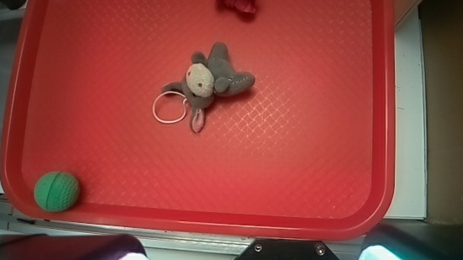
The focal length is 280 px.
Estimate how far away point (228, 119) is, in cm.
30.0
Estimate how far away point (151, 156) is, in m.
0.298
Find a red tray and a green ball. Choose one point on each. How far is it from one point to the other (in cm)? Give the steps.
Red tray: at (326, 208), depth ≈ 29.1 cm
Green ball: at (56, 190), depth ≈ 26.6 cm
Offset in the image plane ≈ 27.3 cm
Depth offset = 29.1 - 26.6 = 2.5 cm
Total distance = √(offset in the image plane² + depth offset²) = √(27.3² + 2.5²) = 27.4 cm
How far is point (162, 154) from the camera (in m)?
0.298
